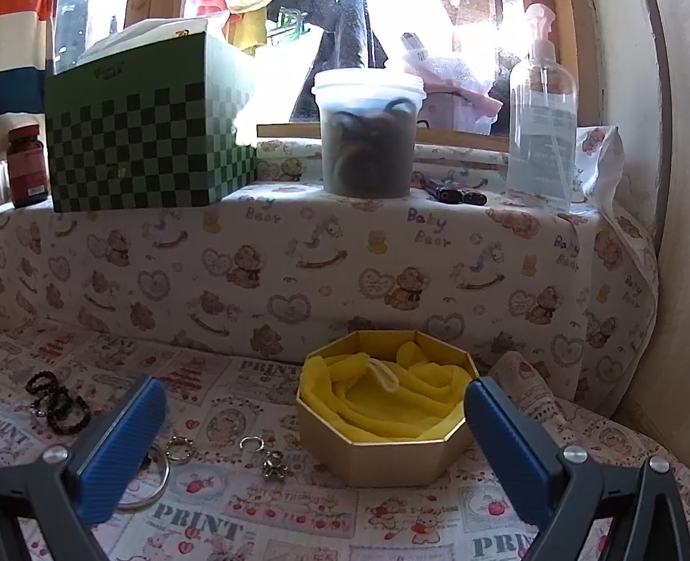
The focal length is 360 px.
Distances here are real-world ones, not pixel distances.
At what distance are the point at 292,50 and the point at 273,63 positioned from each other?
0.059 meters

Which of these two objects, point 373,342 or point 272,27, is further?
point 272,27

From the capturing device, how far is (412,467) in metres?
0.176

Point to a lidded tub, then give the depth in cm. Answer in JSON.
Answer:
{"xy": [368, 133], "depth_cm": 26.0}

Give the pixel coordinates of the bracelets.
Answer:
(57, 398)

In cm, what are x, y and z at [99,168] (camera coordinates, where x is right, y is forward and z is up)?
(-20.0, 22.8, 9.3)

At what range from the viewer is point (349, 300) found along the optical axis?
29.0cm

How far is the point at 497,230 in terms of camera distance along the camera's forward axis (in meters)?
0.263

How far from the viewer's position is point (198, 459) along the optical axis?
19.2 cm

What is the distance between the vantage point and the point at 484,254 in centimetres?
26.9

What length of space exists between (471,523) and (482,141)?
1.265ft

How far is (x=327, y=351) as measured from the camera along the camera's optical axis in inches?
10.28

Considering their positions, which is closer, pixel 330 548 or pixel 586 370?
pixel 330 548

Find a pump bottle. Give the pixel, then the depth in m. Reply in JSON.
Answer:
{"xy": [542, 116], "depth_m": 0.271}

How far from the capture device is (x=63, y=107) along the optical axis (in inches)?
8.02

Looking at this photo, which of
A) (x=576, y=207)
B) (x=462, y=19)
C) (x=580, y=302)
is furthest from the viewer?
(x=462, y=19)

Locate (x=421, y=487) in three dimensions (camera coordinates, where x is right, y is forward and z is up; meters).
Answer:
(0.048, 0.183, -0.124)

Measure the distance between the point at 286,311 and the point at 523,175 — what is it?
25.5 cm

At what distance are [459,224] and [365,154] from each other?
9.2cm

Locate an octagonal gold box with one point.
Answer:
[385,438]

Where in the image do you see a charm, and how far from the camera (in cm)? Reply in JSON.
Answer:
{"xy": [270, 461], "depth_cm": 19.9}

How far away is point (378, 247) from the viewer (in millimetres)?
273
